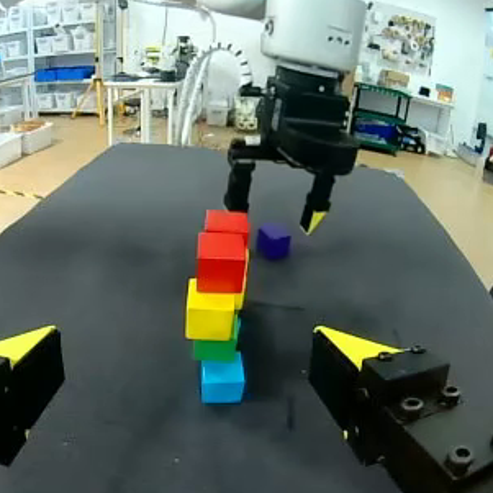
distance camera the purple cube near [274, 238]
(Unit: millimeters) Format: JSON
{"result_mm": 401}
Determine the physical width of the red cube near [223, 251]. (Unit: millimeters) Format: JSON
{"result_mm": 29}
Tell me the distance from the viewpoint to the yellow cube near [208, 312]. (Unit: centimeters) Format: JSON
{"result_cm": 21.1}
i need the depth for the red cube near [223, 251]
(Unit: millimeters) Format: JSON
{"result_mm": 216}
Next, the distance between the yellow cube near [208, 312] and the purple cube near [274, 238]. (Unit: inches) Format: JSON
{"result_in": 8.3}
